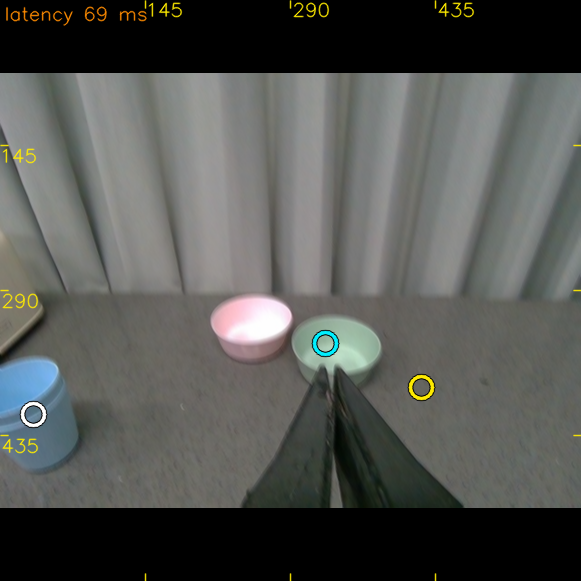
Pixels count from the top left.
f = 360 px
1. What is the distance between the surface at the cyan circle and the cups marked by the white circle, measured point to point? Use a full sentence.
A straight line from the surface at the cyan circle to the cups marked by the white circle would be 0.360 m long.
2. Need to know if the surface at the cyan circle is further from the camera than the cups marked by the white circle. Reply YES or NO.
YES
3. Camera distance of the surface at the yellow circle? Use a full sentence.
The depth of the surface at the yellow circle is 0.476 m.
